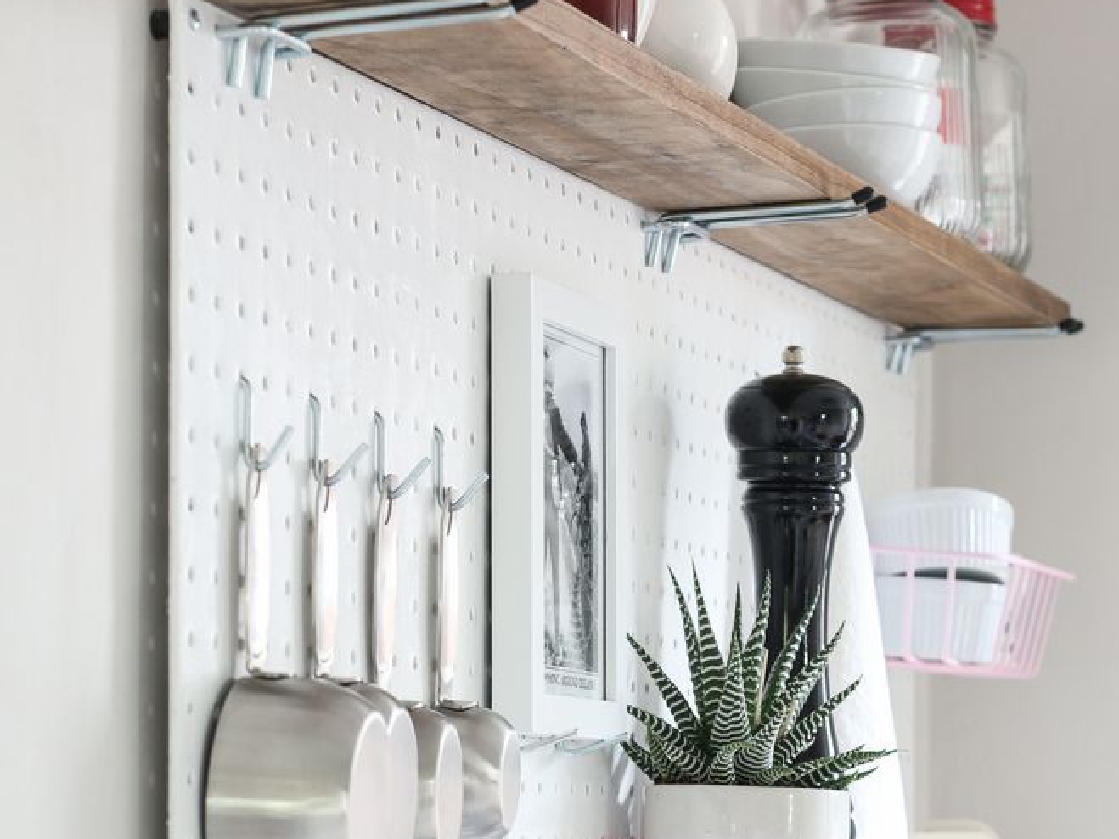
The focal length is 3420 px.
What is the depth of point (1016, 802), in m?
2.014
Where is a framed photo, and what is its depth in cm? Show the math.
Position in the image: (552, 510)
Edge pixels: (545, 282), (561, 731)
Apparent size = √((561 − 545)² + (731 − 282)²) = 449 px
Physical size ≈ 18.6 cm
Distance from the camera = focal length × physical size / apparent size = 3420 × 18.6 / 449 = 141.7 cm
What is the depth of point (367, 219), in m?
1.313
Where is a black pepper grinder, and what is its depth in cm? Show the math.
Position in the image: (795, 493)
Edge pixels: (792, 345), (810, 758)
Apparent size = √((810 − 792)² + (758 − 345)²) = 413 px
Physical size ≈ 18.4 cm
Distance from the camera = focal length × physical size / apparent size = 3420 × 18.4 / 413 = 152.4 cm
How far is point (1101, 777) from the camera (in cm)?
199.7
